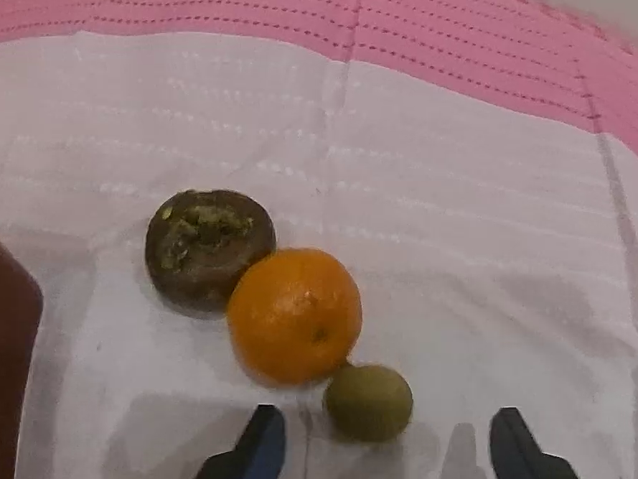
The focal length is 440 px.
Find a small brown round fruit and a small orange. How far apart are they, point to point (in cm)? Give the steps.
Small brown round fruit: pixel (369, 398), depth ≈ 11.8 cm
Small orange: pixel (294, 307), depth ≈ 10.8 cm
Offset in the image plane ≈ 3.1 cm
Depth offset = 11.8 - 10.8 = 1.0 cm
Total distance = √(offset in the image plane² + depth offset²) = √(3.1² + 1.0²) = 3.3 cm
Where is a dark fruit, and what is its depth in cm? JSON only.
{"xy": [202, 239], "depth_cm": 11.8}
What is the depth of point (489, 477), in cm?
13.6
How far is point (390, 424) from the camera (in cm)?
12.0
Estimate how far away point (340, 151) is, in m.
0.168
